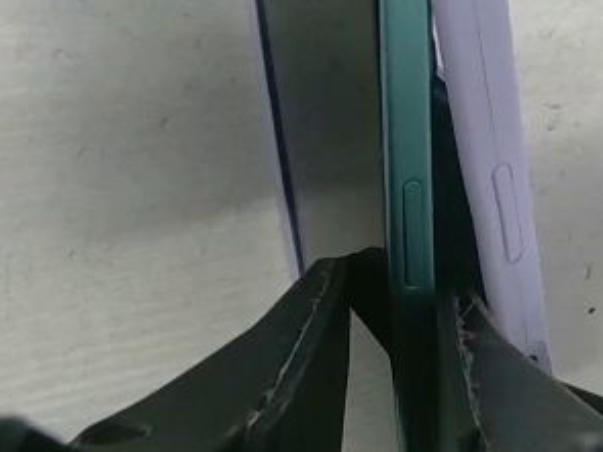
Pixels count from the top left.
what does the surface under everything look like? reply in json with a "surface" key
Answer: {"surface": "pale, greyish-white and flat, with small dark marks and scuffs"}
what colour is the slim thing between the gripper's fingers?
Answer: dark teal green
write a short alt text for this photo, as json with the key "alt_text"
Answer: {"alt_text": "a dark gripper around a slim upright object, with other thin items beside it on a pale surface"}
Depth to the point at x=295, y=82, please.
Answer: 6.3in
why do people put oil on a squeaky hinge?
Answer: oil cuts down the friction between the metal parts, so they move smoothly and quietly.
